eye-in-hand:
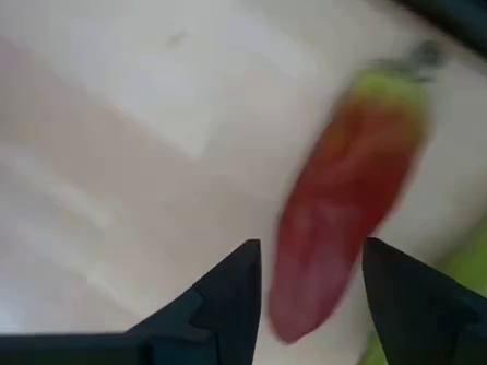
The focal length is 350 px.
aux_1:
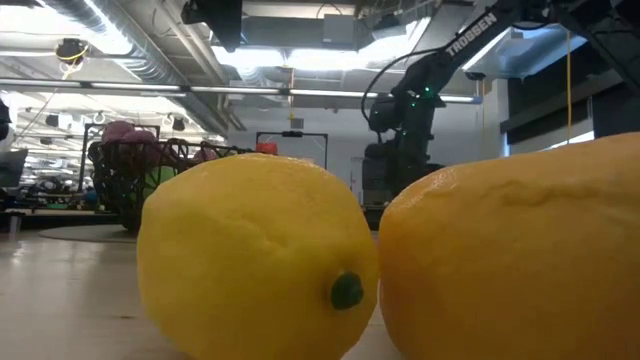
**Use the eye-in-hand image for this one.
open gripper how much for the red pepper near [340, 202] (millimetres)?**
Roughly 39 millimetres.

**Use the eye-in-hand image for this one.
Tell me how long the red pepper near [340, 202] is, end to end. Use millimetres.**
Roughly 136 millimetres.

